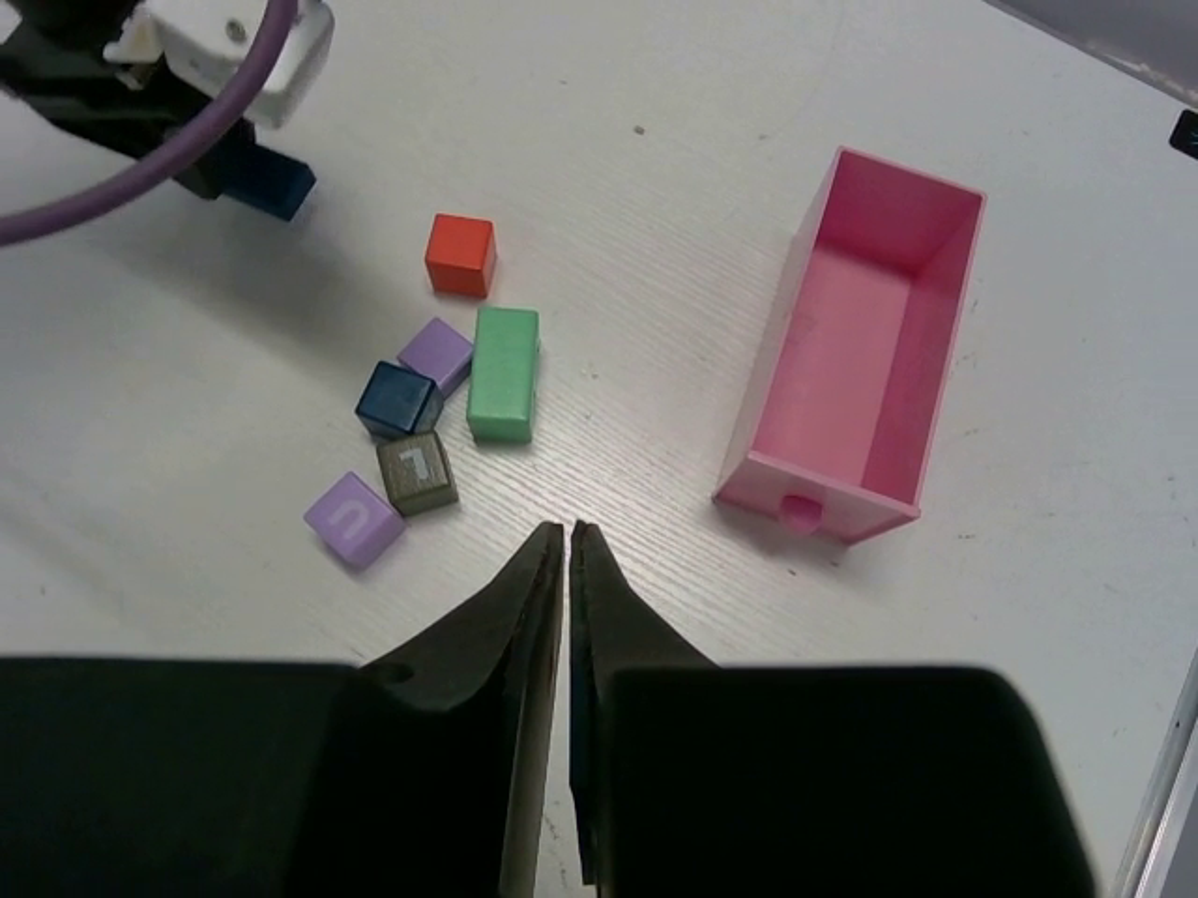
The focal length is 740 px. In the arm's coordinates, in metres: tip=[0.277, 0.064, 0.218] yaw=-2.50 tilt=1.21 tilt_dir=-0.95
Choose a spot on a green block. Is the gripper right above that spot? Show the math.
Green block: pixel (500, 403)
Spot straight below the gripper: (561, 633)
Gap right in the picture ≈ -0.031 m
Gap up in the picture ≈ 0.103 m
Picture right, in the arm's axes = (cos(yaw), sin(yaw)) = (cos(-2.50), sin(-2.50)) = (-0.801, -0.598)
Picture up, in the arm's axes = (-sin(yaw), cos(yaw)) = (0.598, -0.801)
Move = gap right × picture right + gap up × picture up = -0.031 × (-0.801, -0.598) + 0.103 × (0.598, -0.801) = (0.086, -0.064) m
New position = tip + move = (0.277, 0.064) + (0.086, -0.064) = (0.363, 0.000) m
Distance to move = √(0.086² + (-0.064)²) = 0.107 m
Lined up (within 0.02 m)? 0.107 ≥ 0.02, so no
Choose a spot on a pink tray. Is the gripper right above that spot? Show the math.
Pink tray: pixel (830, 448)
Spot straight below the gripper: (561, 633)
Gap right in the picture ≈ 0.136 m
Gap up in the picture ≈ 0.094 m
Picture right, in the arm's axes = (cos(yaw), sin(yaw)) = (cos(-2.50), sin(-2.50)) = (-0.801, -0.598)
Picture up, in the arm's axes = (-sin(yaw), cos(yaw)) = (0.598, -0.801)
Move = gap right × picture right + gap up × picture up = 0.136 × (-0.801, -0.598) + 0.094 × (0.598, -0.801) = (-0.053, -0.157) m
New position = tip + move = (0.277, 0.064) + (-0.053, -0.157) = (0.224, -0.093) m
Distance to move = √((-0.053)² + (-0.157)²) = 0.166 m
Lined up (within 0.02 m)? 0.166 ≥ 0.02, so no
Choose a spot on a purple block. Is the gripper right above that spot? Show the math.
Purple block: pixel (350, 519)
Spot straight below the gripper: (561, 633)
Gap right in the picture ≈ -0.094 m
Gap up in the picture ≈ 0.046 m
Picture right, in the arm's axes = (cos(yaw), sin(yaw)) = (cos(-2.50), sin(-2.50)) = (-0.801, -0.598)
Picture up, in the arm's axes = (-sin(yaw), cos(yaw)) = (0.598, -0.801)
Move = gap right × picture right + gap up × picture up = -0.094 × (-0.801, -0.598) + 0.046 × (0.598, -0.801) = (0.103, 0.019) m
New position = tip + move = (0.277, 0.064) + (0.103, 0.019) = (0.380, 0.083) m
Distance to move = √(0.103² + 0.019²) = 0.105 m
Lined up (within 0.02 m)? 0.105 ≥ 0.02, so no
